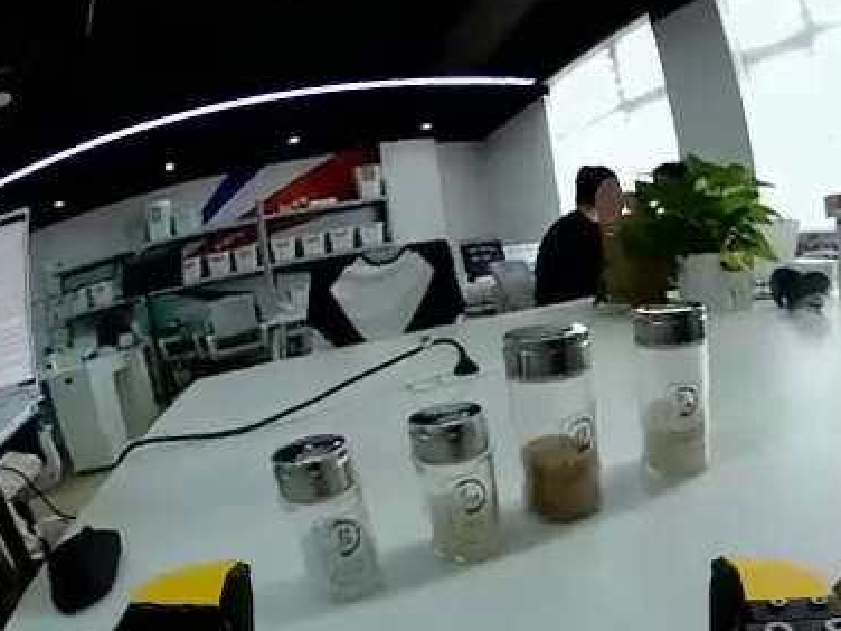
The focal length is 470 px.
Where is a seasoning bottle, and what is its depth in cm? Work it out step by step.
Pixel: (546, 356)
Edge pixels: (514, 426), (594, 419)
Size in pixels = √((594 - 514)² + (426 - 419)²) = 80 px
True size ≈ 5.0 cm
Depth = focal length × true size / size in pixels = 470 × 5.0 / 80 = 29.4 cm
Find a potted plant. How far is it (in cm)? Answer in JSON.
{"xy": [696, 218], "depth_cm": 96.0}
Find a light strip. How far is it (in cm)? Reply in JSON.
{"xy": [428, 81], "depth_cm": 353.2}
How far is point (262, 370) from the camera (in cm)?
107.2
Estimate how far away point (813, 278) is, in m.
0.79
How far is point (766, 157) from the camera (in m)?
2.26
